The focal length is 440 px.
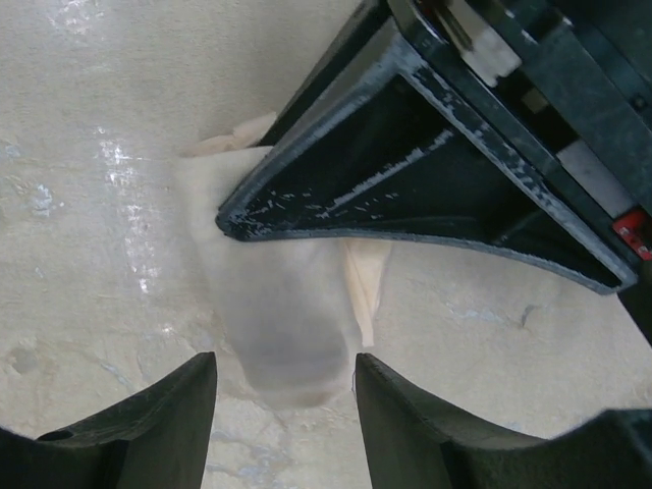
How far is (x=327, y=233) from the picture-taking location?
0.15 metres

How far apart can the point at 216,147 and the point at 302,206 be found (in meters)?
0.06

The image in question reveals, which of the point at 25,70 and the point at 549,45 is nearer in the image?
the point at 549,45

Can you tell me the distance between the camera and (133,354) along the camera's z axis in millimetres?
193

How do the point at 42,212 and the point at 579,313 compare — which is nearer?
the point at 42,212

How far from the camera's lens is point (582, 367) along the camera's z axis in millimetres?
228

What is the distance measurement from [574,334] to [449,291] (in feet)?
0.23

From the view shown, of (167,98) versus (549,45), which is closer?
(549,45)

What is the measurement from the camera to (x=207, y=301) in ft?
0.63

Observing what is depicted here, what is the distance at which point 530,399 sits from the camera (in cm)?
23.0

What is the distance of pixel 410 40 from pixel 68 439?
97 mm

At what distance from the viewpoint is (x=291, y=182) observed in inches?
5.28

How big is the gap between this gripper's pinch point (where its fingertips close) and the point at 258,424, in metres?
0.09

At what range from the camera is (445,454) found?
0.205 ft

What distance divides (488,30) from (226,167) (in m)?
0.09

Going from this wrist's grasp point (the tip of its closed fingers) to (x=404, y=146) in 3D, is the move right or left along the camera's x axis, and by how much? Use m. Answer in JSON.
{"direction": "right", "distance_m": 0.035}

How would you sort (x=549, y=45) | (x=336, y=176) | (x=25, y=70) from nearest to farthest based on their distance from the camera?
1. (x=549, y=45)
2. (x=336, y=176)
3. (x=25, y=70)

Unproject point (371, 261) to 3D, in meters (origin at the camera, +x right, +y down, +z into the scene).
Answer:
(0.019, 0.007, 0.195)

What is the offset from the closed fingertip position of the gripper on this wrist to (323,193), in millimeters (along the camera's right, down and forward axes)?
(13, -53, -9)

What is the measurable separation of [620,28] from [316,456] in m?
0.21

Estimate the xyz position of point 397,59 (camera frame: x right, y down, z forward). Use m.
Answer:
(0.015, -0.039, 0.095)

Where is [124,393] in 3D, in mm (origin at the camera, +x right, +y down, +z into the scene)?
(-94, 70, 199)

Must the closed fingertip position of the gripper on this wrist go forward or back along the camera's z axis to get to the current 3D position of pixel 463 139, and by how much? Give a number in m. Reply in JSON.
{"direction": "back", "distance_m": 0.029}

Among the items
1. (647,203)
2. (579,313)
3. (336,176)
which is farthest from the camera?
(579,313)

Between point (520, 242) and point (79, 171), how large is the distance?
0.16m

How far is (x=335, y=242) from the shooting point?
17.8 cm

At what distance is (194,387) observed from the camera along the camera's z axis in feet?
0.34
